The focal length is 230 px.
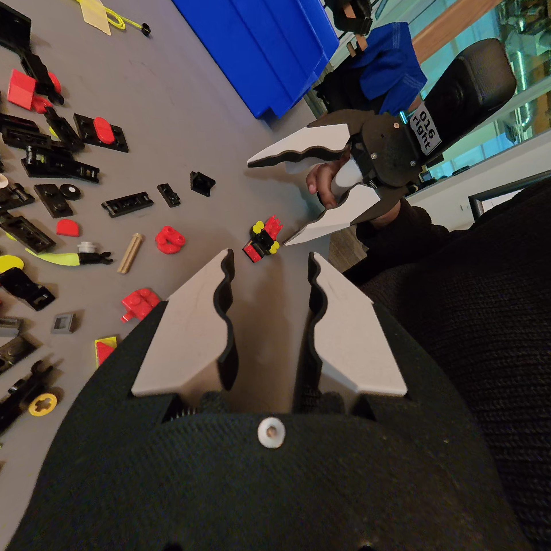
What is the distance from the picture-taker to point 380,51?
186.8cm

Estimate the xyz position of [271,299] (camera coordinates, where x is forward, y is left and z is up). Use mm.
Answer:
(211, 4, -22)

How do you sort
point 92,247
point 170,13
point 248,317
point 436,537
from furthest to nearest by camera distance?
point 170,13 > point 248,317 > point 92,247 > point 436,537

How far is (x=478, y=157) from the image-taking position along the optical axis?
400.8 centimetres

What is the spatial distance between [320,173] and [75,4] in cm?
22.7

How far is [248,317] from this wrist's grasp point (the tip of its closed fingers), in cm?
6.1

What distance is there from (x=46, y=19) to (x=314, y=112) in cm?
355.0

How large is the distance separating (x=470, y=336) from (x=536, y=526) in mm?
98

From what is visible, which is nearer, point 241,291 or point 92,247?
point 92,247

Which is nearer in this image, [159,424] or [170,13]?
[159,424]

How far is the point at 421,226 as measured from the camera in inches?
12.68

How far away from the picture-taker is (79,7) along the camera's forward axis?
0.158m

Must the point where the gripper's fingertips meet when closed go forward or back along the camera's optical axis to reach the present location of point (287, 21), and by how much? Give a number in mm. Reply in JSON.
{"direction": "forward", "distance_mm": 67}

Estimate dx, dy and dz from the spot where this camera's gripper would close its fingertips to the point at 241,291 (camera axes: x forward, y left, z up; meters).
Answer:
(0.034, 0.027, -0.027)

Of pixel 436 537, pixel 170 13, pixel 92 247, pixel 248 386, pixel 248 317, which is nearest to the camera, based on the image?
pixel 436 537

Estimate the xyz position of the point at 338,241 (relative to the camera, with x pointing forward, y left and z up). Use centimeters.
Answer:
(209.9, -56.9, 31.1)

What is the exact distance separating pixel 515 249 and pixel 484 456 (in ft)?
0.734

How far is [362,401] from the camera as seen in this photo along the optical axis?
0.063 meters

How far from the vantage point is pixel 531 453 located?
0.123 metres

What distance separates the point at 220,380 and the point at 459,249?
0.927 ft

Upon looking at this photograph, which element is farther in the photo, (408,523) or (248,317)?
(248,317)

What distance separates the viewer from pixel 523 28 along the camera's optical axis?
3.504 meters

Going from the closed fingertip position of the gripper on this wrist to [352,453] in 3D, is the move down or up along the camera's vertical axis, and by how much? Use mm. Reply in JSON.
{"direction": "down", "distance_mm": 51}

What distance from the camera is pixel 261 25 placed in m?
0.229

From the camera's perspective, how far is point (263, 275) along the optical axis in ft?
0.698

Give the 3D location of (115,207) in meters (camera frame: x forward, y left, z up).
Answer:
(0.133, 0.092, 0.039)

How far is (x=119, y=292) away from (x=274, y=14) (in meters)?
0.286
